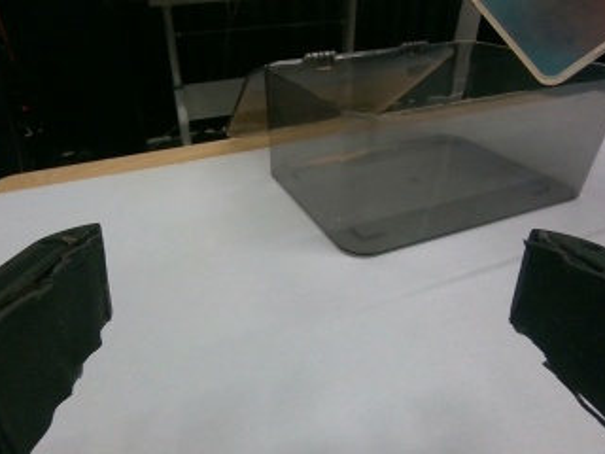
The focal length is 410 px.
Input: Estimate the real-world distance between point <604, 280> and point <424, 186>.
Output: 20.4 cm.
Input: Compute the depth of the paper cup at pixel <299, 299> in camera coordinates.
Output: Not in the image.
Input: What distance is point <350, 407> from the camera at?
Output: 19.0 cm.
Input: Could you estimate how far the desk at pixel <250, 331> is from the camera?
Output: 22.7 cm.
